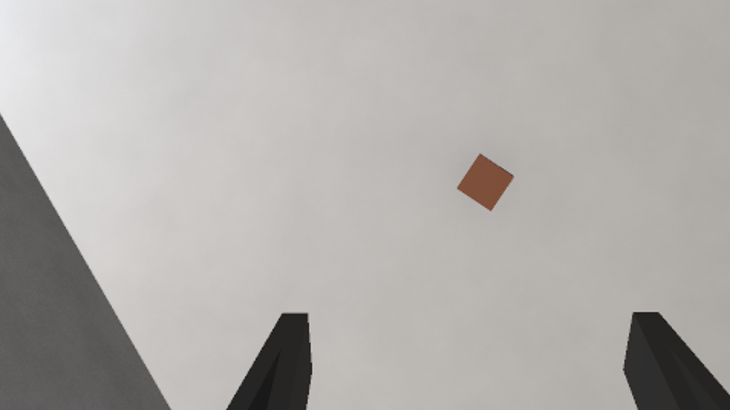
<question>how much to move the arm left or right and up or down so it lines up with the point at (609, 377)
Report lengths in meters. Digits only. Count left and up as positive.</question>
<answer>(-0.110, -0.223)</answer>
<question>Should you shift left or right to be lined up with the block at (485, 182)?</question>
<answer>right</answer>
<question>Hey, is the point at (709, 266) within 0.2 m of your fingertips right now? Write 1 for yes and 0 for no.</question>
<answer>0</answer>
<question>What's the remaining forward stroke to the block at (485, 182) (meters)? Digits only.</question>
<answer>0.273</answer>
